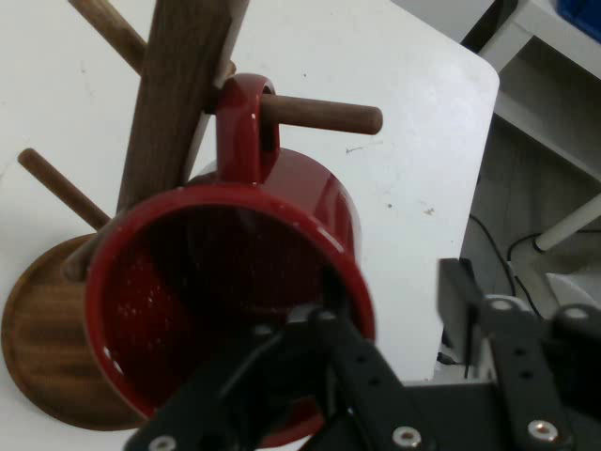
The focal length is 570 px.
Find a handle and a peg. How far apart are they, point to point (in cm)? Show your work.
Handle: at (246, 127), depth: about 18.3 cm
Peg: at (319, 113), depth: about 19.2 cm
Offset across the image: about 2.5 cm
Depth offset = 19.2 - 18.3 = 0.9 cm
Distance = sqrt(offset across the image^2 + depth offset^2) = sqrt(2.5^2 + 0.9^2) = 2.7 cm
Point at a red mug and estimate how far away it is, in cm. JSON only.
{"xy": [225, 283], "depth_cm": 25.3}
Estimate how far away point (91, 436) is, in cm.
36.7
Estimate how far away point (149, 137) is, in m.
0.220
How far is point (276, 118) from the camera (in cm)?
19.5
